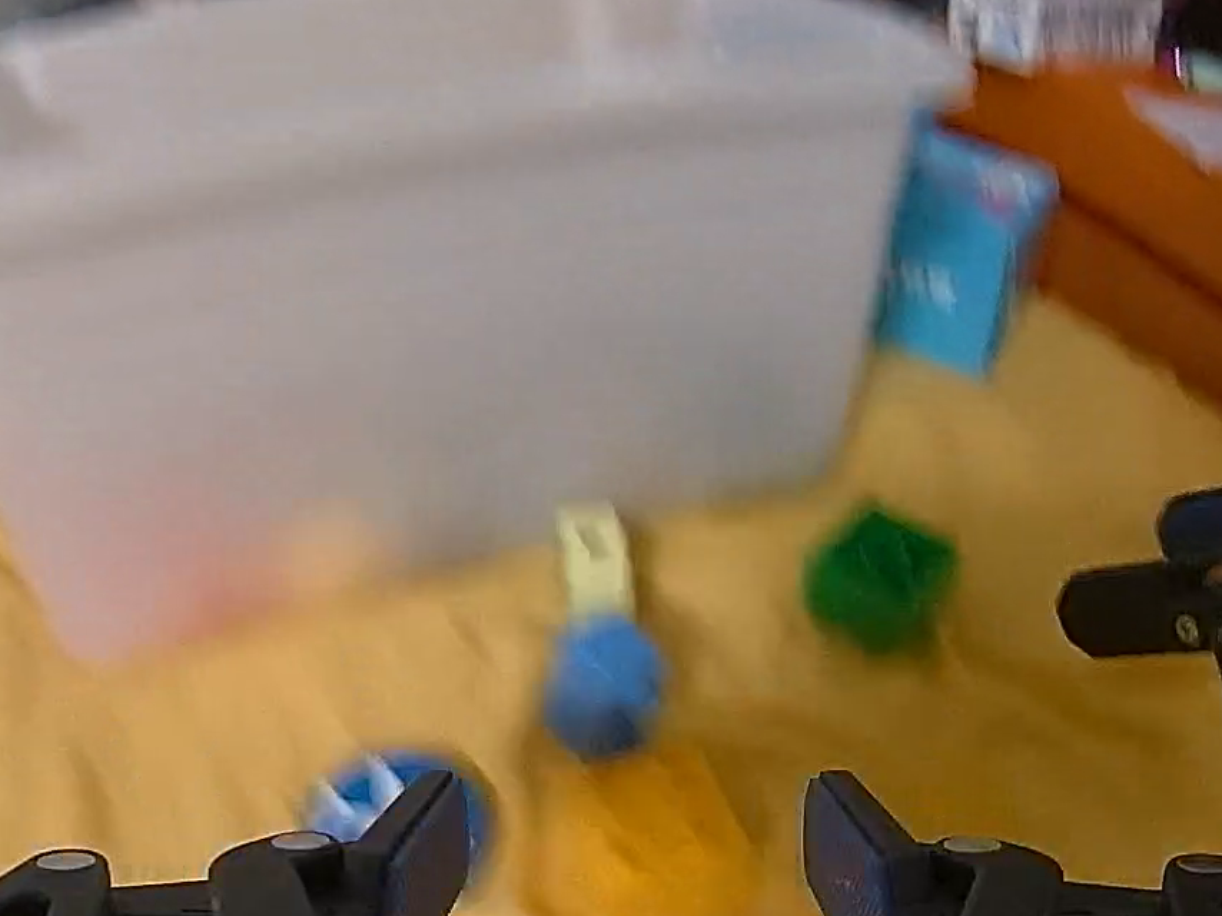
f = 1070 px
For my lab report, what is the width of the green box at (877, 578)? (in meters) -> 0.036 meters wide.
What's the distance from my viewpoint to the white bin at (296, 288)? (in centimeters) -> Approximately 21.7 centimeters.
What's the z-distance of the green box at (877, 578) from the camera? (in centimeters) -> 27.5 centimeters from the camera.
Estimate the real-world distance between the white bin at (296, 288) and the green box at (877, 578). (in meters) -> My estimate is 0.161 meters.
